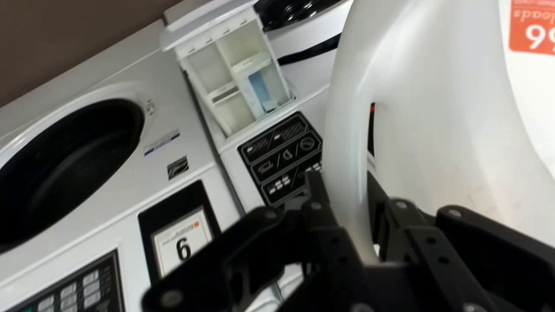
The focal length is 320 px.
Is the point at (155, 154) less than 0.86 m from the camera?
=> yes
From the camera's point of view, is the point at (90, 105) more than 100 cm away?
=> no
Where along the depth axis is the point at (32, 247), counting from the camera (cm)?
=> 50.0
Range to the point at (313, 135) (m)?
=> 0.438
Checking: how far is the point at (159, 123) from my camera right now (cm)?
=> 62.9
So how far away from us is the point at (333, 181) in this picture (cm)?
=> 15.0
